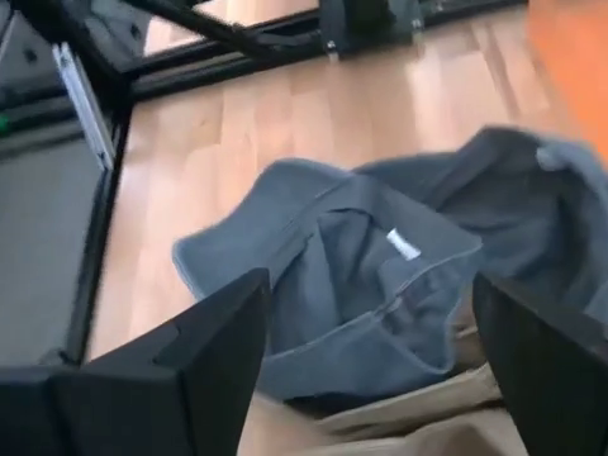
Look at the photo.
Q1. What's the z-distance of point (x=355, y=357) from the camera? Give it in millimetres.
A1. The depth is 256 mm.

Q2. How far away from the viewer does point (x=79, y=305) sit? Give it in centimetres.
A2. Roughly 47.4 cm from the viewpoint.

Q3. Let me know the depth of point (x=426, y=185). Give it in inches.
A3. 14.9 in.

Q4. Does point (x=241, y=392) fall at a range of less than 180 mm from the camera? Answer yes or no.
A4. Yes

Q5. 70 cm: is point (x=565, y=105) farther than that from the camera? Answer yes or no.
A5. No

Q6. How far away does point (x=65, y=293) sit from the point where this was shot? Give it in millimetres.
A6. Somewhere near 488 mm.

